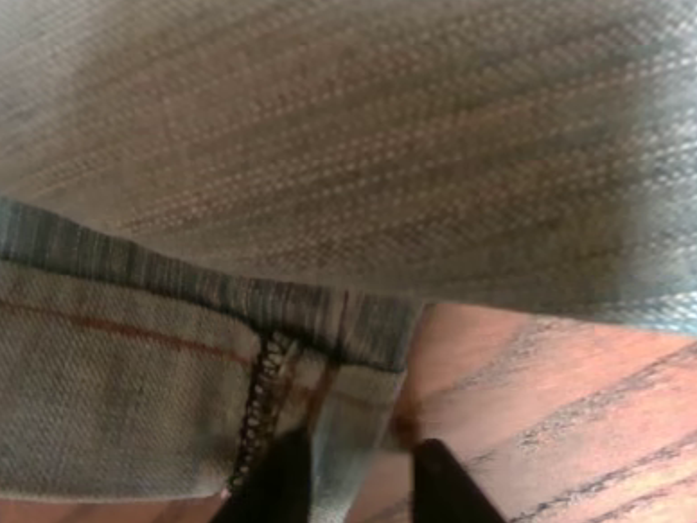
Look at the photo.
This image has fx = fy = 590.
Taking depth into account, the point at x=92, y=268 and the point at x=462, y=324 are 6.2cm apart.
From the viewpoint of this photo, the point at x=282, y=471 is 7.8cm away.
Along the camera's viewing axis, the point at x=688, y=491 is 10.3cm out.
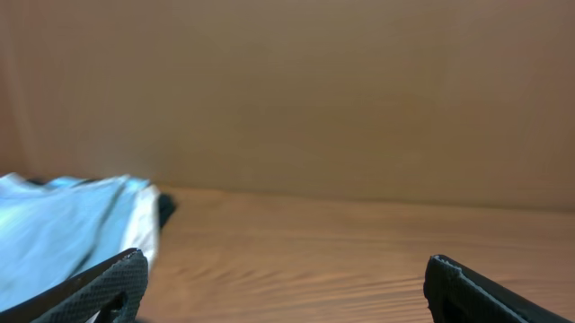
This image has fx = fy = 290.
Taking depth into account, the point at x=376, y=287 and the point at x=213, y=109 are 42.1cm apart.
From the viewpoint of this photo, the point at x=240, y=298 is 36.1cm away.
Along the camera's viewing axis, the point at x=558, y=198 is 74.8cm out.
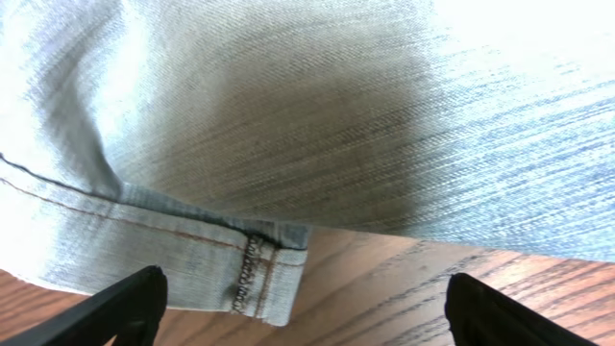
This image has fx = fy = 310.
Taking depth into account, the point at x=113, y=168 and the point at x=108, y=299 are 6.7cm apart.
From the viewpoint of this photo, the point at x=569, y=301 is 11.8cm away.
Along the camera's viewing axis, the point at x=285, y=299 is 13.1cm out.
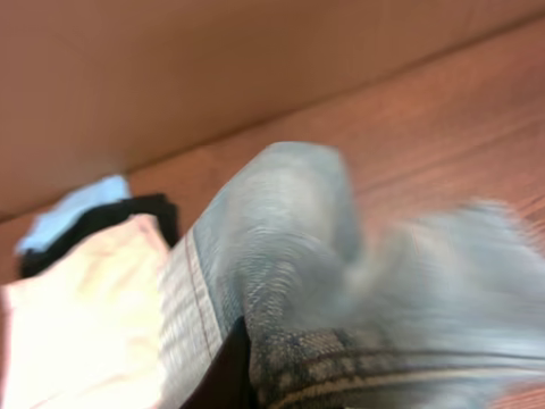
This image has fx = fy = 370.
Taking depth into account, the point at x=31, y=208 and the point at x=173, y=34 are 45.2cm apart.
From the viewpoint of this photo, the point at x=106, y=84 is 42.7cm away.
Along the camera's viewing axis, the point at x=31, y=208 is 64.3cm out.
